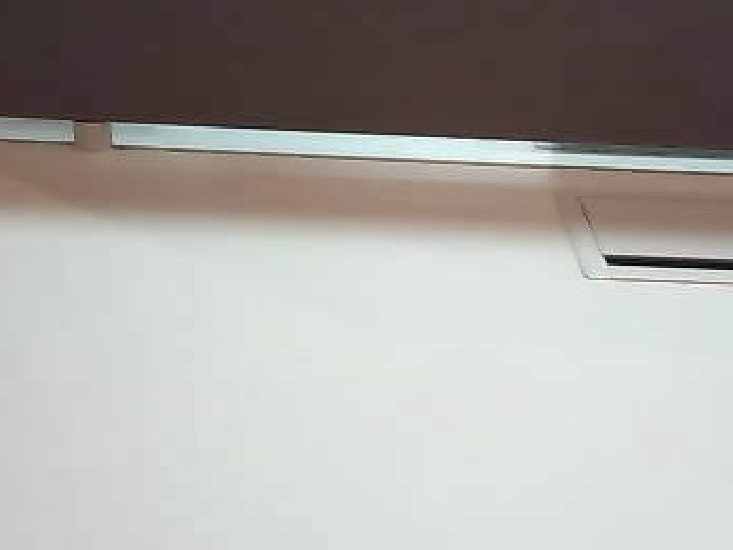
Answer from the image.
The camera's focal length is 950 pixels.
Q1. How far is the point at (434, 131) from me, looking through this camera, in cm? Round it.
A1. 61 centimetres

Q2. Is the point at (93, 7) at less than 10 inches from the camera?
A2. nope

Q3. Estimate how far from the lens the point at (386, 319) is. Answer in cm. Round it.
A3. 47 centimetres

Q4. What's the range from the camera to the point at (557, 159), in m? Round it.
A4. 0.65 metres

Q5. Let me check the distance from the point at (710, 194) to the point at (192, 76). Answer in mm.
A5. 340 millimetres

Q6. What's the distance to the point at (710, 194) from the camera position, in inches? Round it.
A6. 24 inches

